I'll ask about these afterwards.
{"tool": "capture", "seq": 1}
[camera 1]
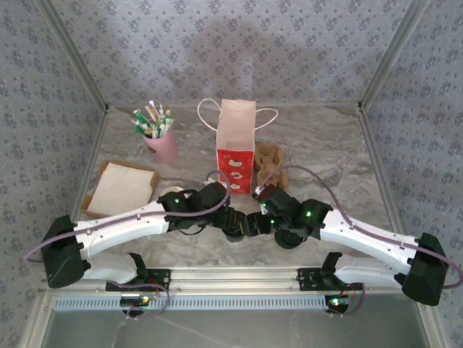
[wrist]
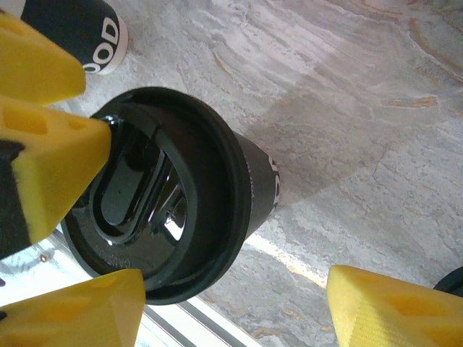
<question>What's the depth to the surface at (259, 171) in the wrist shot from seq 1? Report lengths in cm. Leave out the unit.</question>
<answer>14.4</answer>
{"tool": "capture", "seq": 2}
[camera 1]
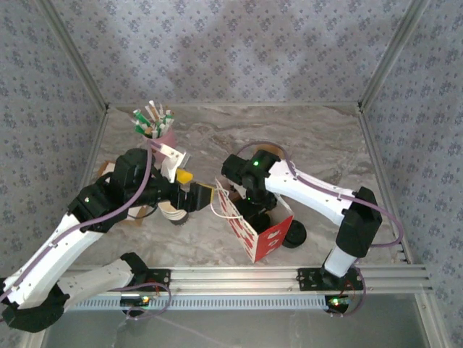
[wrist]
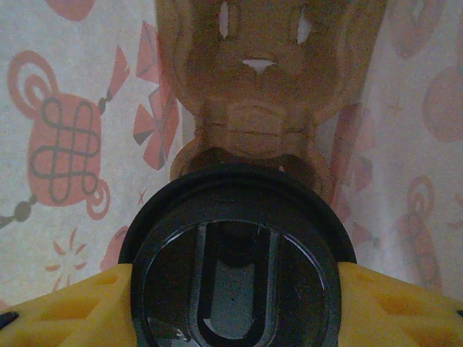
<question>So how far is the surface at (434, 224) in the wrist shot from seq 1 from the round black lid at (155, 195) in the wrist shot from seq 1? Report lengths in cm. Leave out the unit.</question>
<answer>16.1</answer>
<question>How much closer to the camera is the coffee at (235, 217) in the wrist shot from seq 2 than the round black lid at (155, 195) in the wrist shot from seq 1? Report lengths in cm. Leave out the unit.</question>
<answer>2.6</answer>
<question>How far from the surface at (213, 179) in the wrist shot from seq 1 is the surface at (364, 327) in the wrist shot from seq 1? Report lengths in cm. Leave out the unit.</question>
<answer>6.2</answer>
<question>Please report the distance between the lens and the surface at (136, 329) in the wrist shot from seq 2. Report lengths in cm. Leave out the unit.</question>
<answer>8.1</answer>
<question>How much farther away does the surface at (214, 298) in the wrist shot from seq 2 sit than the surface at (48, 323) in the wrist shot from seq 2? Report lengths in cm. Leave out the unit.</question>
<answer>2.1</answer>
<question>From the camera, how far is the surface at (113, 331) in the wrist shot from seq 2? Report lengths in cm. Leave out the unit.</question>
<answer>6.7</answer>
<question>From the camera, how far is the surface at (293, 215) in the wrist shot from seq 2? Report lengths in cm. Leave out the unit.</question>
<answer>8.0</answer>
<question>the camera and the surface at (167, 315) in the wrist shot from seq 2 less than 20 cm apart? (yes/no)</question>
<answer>Yes.</answer>
